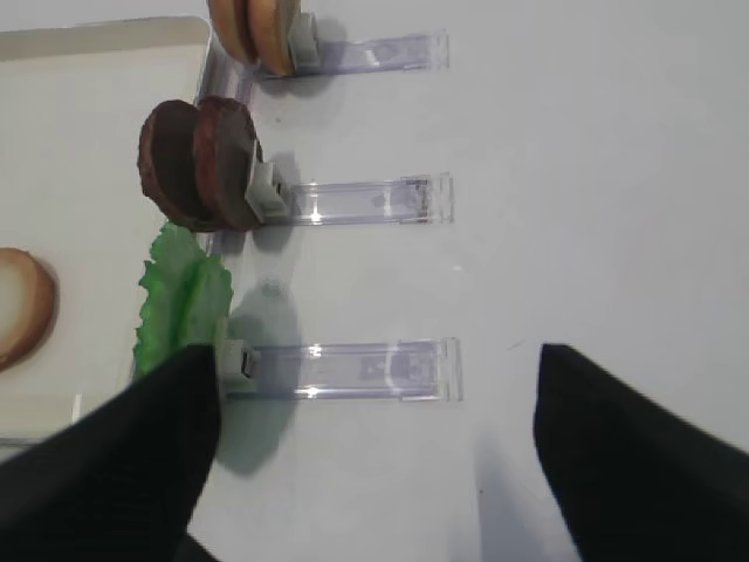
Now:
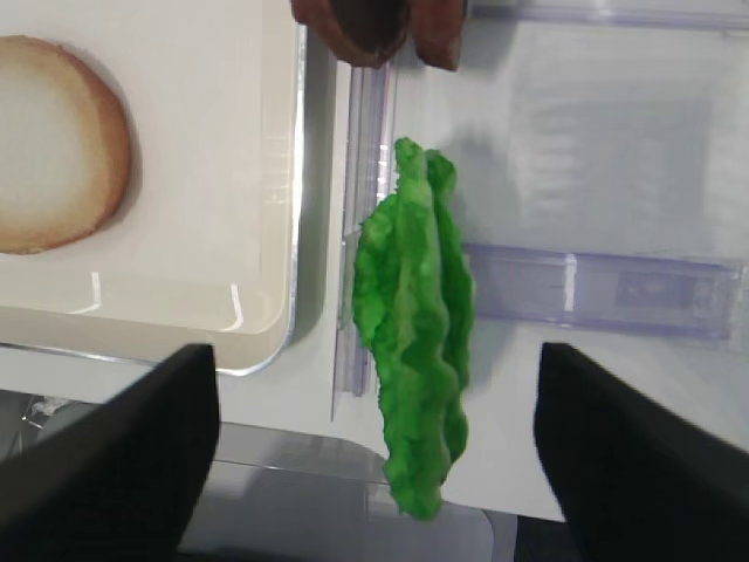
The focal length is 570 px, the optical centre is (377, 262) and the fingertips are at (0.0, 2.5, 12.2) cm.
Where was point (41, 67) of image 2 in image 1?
[12, 260]
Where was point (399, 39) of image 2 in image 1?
[214, 220]
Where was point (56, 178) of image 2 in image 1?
out of view
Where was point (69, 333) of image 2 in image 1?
out of view
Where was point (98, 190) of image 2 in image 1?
[20, 328]
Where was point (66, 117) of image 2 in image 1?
[16, 284]
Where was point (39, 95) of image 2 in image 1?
[4, 274]
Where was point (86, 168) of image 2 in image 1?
[17, 314]
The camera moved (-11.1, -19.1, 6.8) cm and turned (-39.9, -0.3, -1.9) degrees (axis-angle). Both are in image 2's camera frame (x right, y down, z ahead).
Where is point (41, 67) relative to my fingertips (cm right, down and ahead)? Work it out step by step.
Same point in image 1: (12, 260)
Lens distortion: small
Without the rotation = (12, 260) rotated by (39.9, 0.3, 1.9) degrees = (-90, -236)
Disparity in y = -236 − 67 = -303 px
Pixels from centre = -236 − 262 = -498 px
Depth = (focal length × move down − pixels from centre × move ahead) ÷ disparity = (570 × (-19.1) − (-498) × 6.8) ÷ (-303) = (-10887 − (-3386.4)) ÷ (-303) = -7500.6 ÷ (-303) = 24.8 cm
Right of the camera = (x − centre x) × depth ÷ focal length = (41 − 377) × 24.8 ÷ 570 = -14.6 cm
Down from the camera = (y − centre y) × depth ÷ focal length = (67 − 262) × 24.8 ÷ 570 = -8.5 cm
Offset = (right, down, depth) − fingertips = (-14.6, -8.5, 24.8) − (0.0, 2.5, 12.2) = (-14.6, -11.0, 12.6) cm
Between the fingers? no
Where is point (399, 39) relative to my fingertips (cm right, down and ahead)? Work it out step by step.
Same point in image 1: (214, 220)
Lens distortion: small
Without the rotation = (214, 220) rotated by (39.9, 0.3, 1.9) degrees = (164, -299)
Disparity in y = -299 − 39 = -338 px
Pixels from centre = -299 − 262 = -561 px
Depth = (focal length × move down − pixels from centre × move ahead) ÷ disparity = (570 × (-19.1) − (-561) × 6.8) ÷ (-338) = (-10887 − (-3814.8)) ÷ (-338) = -7072.2 ÷ (-338) = 20.9 cm
Right of the camera = (x − centre x) × depth ÷ focal length = (399 − 377) × 20.9 ÷ 570 = 0.8 cm
Down from the camera = (y − centre y) × depth ÷ focal length = (39 − 262) × 20.9 ÷ 570 = -8.2 cm
Offset = (right, down, depth) − fingertips = (0.8, -8.2, 20.9) − (0.0, 2.5, 12.2) = (0.8, -10.7, 8.7) cm
Between the fingers? no
